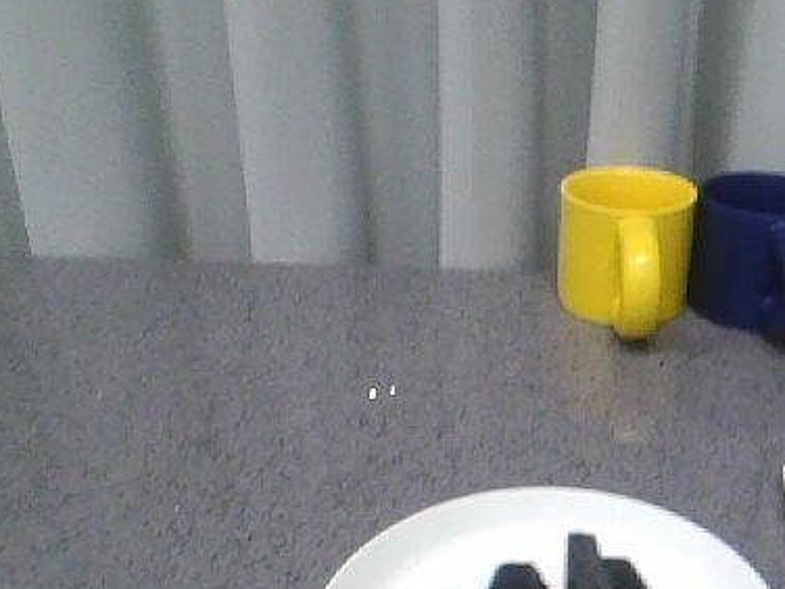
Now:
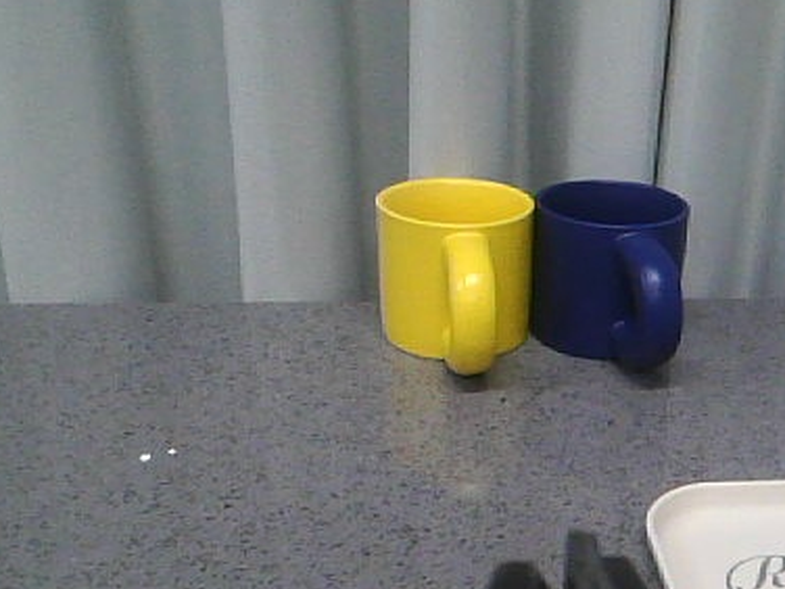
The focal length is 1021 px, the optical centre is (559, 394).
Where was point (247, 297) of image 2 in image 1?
[444, 262]
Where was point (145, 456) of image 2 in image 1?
[372, 394]
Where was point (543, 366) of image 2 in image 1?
[698, 334]
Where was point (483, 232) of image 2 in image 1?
[652, 218]
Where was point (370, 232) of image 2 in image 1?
[552, 211]
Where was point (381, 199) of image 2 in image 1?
[563, 186]
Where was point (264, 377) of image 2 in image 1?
[461, 333]
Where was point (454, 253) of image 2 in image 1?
[625, 236]
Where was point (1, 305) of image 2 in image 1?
[246, 264]
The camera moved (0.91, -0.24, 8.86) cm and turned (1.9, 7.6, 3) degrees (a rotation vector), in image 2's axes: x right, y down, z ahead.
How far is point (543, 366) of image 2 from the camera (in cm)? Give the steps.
Match in image 1: (698, 334)
Lens distortion: small
With the camera's turn undone = (698, 334) rotated by (-1.9, -7.6, -3) degrees = (559, 365)
Shift in x = 559 - 543 = 16 px
Pixels from centre = 559 - 559 = 0 px
Depth = (focal length * move right - pixels from centre * move ahead) / shift = (1021 * 0.91 - 0 * 8.86) / 16 = (929.11 - 0) / 16 = 929.11 / 16 = 58.1 cm
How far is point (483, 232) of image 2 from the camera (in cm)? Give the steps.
Match in image 1: (652, 218)
Lens distortion: small
With the camera's turn undone = (652, 218) rotated by (-1.9, -7.6, -3) degrees = (508, 252)
Shift in x = 508 - 483 = 25 px
Pixels from centre = 508 - 559 = -51 px
Depth = (focal length * move right - pixels from centre * move ahead) / shift = (1021 * 0.91 - (-51) * 8.86) / 25 = (929.11 - (-451.86)) / 25 = 1380.97 / 25 = 55.2 cm
